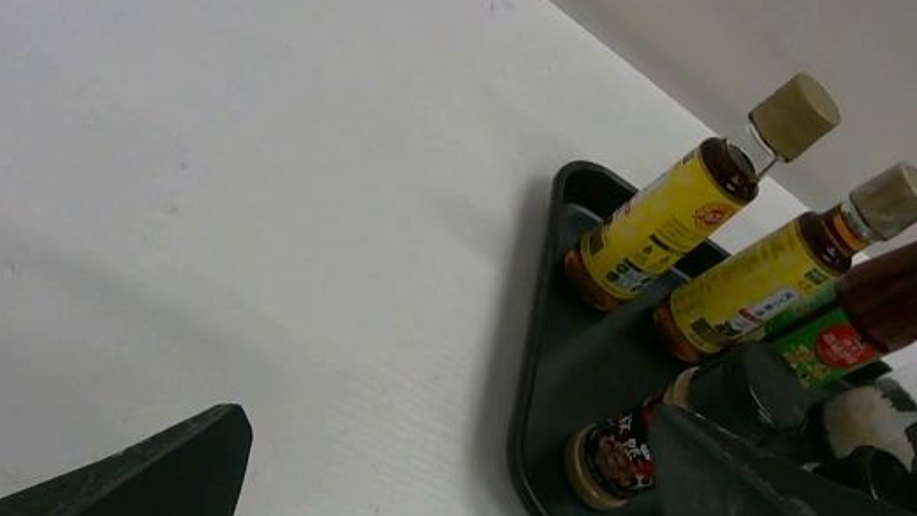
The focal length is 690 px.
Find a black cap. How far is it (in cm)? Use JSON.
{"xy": [748, 391], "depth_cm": 24.5}
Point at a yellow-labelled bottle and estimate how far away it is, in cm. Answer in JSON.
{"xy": [666, 221], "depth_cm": 33.5}
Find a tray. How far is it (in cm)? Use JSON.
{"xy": [592, 361], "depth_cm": 36.9}
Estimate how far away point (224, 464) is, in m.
0.137
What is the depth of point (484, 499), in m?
0.293
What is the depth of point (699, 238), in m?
0.338
